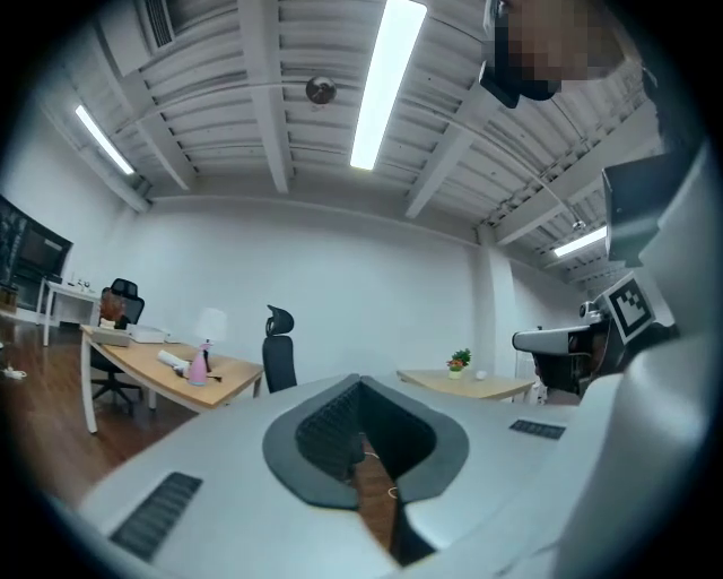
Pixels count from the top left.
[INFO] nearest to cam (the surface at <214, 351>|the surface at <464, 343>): surface at <214, 351>
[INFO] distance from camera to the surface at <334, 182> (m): 2.54
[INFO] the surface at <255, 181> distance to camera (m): 2.34
